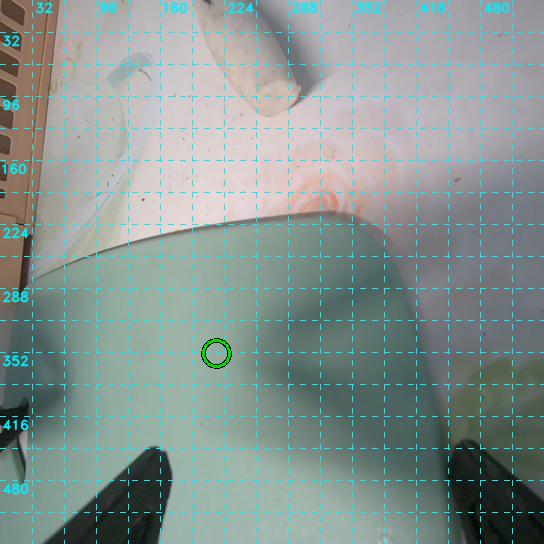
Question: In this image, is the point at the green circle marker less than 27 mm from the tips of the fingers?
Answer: no

